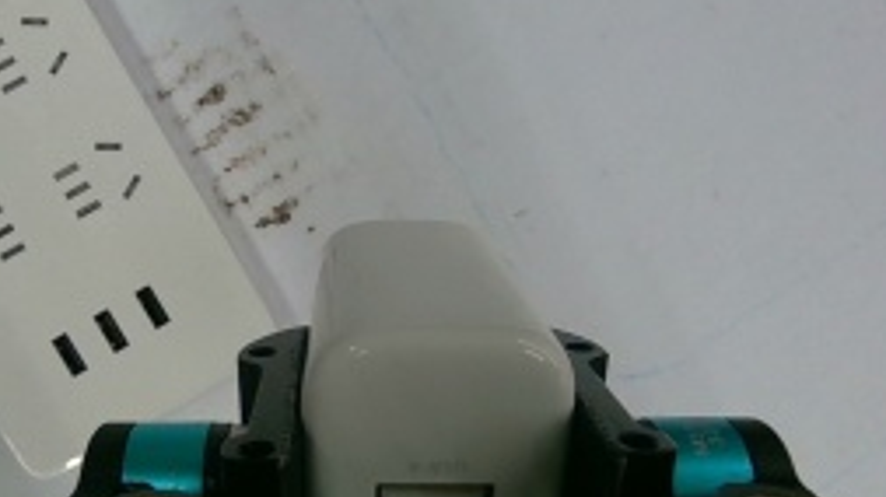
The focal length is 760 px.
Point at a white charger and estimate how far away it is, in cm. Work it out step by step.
Position in the image: (435, 400)
Edge pixels: (309, 460), (562, 460)
Size in pixels = 562 - 309 = 253 px
Real size: about 2.9 cm
Depth = focal length * real size / size in pixels = 760 * 2.9 / 253 = 8.7 cm
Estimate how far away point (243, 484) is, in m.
0.08
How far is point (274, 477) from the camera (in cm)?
7.9
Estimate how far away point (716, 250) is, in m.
0.28
